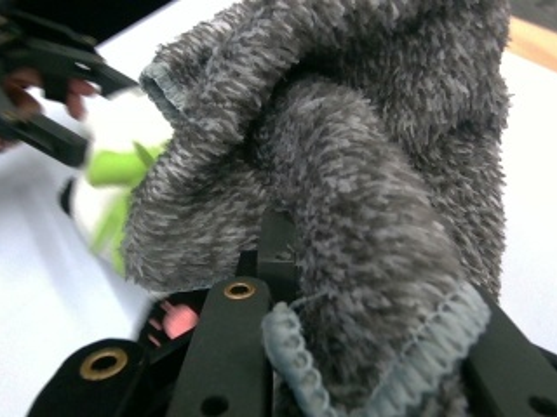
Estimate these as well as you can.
The segment joining the spot at pixel (208, 141) and the grey sock @ (362, 216) has a length of 4.7 cm.
Measured from the camera, the spot at pixel (322, 28) is 9.3 cm away.
The Euclidean distance from the spot at pixel (489, 185) to the spot at pixel (260, 171) measures 6.8 cm.
Between the spot at pixel (489, 185) and the grey sock @ (362, 216), the one that lies farther from the camera is the spot at pixel (489, 185).
Measured from the camera, the spot at pixel (507, 58) is 32.5 cm away.
The scene depth at the spot at pixel (401, 289) is 6.3 cm.
The depth gap between the spot at pixel (208, 141) and the farther spot at pixel (40, 313) is 19.8 cm.
Relative to the camera, the spot at pixel (260, 171) sits at a depth of 11.1 cm.
